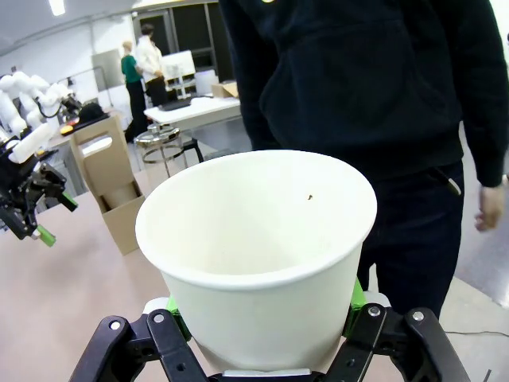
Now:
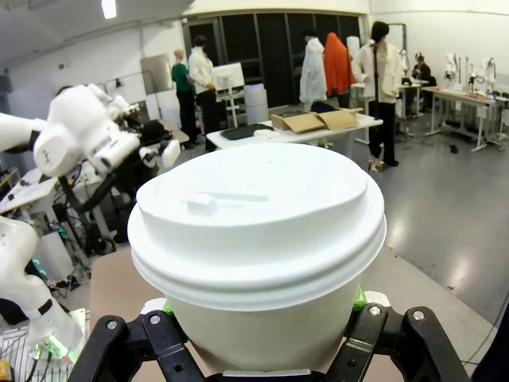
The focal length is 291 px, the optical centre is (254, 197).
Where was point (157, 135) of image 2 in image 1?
[94, 117]
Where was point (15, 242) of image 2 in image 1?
out of view
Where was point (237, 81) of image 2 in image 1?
[187, 69]
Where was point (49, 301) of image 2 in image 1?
out of view
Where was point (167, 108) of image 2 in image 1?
[119, 103]
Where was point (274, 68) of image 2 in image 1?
[227, 57]
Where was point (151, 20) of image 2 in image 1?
[101, 15]
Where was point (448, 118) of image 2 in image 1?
hidden
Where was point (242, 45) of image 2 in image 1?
[193, 35]
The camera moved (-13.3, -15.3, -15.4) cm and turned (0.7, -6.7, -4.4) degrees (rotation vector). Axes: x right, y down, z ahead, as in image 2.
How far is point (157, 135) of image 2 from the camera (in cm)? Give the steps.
Match in image 1: (94, 117)
Lens distortion: too large to triangulate
Depth ≈ 199.6 cm
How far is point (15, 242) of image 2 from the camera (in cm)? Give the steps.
Match in image 1: out of view, so can't triangulate
Depth ≈ 55.8 cm
